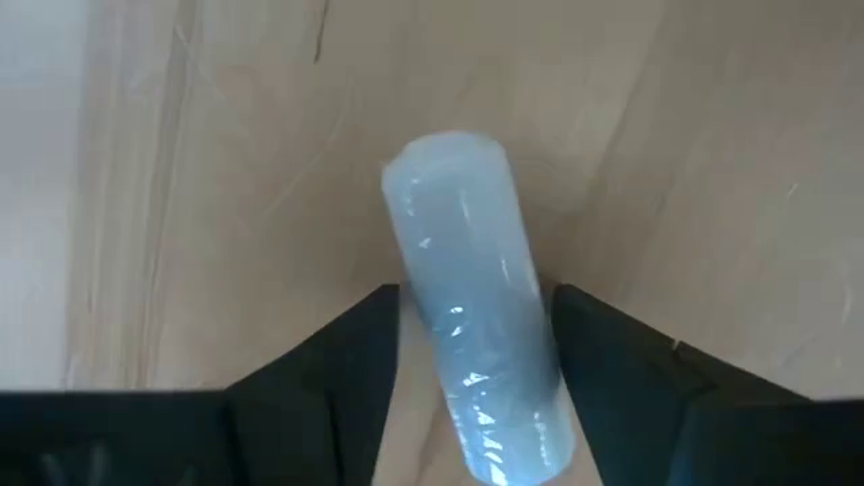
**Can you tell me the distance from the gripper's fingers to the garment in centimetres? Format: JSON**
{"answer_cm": null}

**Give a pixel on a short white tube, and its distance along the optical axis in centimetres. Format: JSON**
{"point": [473, 353], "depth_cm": 9.8}

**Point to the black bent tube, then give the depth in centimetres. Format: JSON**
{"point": null, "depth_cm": null}

